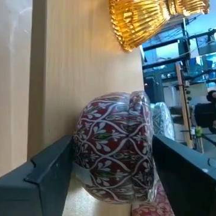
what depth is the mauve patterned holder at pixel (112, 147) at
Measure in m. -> Approx. 0.087 m.
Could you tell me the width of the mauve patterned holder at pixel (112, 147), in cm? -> Approx. 3.7 cm.
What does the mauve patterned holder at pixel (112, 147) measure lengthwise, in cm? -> Approx. 5.4 cm.
